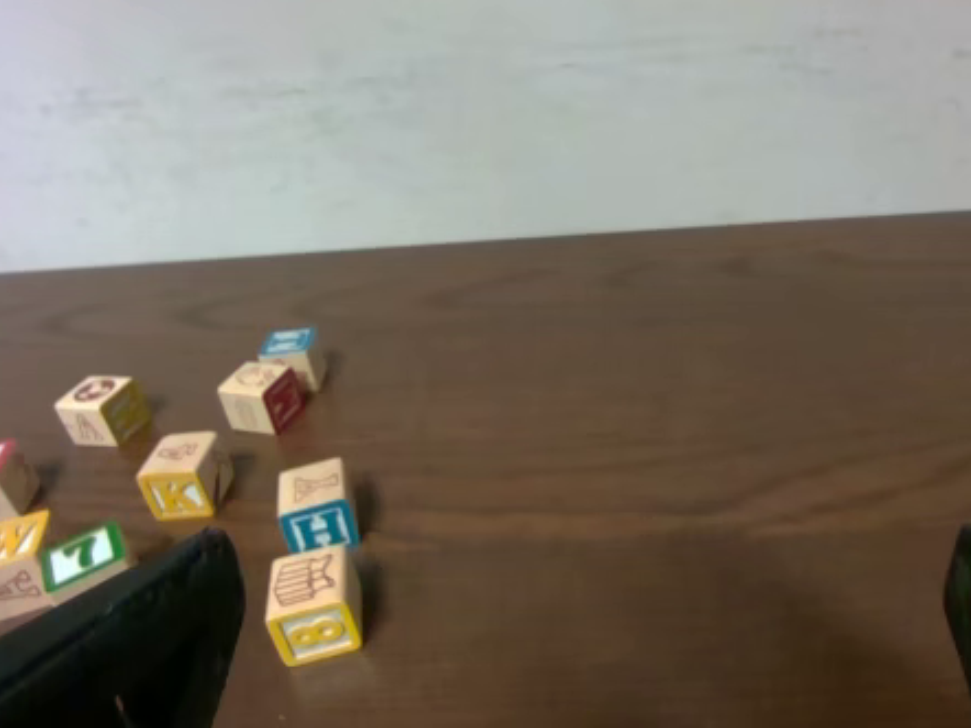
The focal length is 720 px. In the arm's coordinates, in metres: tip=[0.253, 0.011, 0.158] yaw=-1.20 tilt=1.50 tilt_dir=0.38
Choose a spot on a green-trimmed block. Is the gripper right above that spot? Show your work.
Green-trimmed block: at (91, 559)
Going straight down, the gripper lands: below the image
Error right in the image ≈ -0.219 m
Error up in the image ≈ 0.141 m
Image right, in the arm's axes = (cos(yaw), sin(yaw)) = (cos(-1.20), sin(-1.20)) = (0.362, -0.932)
Image up, in the arm's axes = (-sin(yaw), cos(yaw)) = (0.932, 0.362)
Move = error right · image right + error up · image up = -0.219 · (0.362, -0.932) + 0.141 · (0.932, 0.362) = (0.052, 0.255) m
Goal = tip + move = (0.253, 0.011) + (0.052, 0.255) = (0.305, 0.266) m
Distance to move = √(0.052² + 0.255²) = 0.260 m
Lined up (within 0.02 m)? 0.260 ≥ 0.02, so no
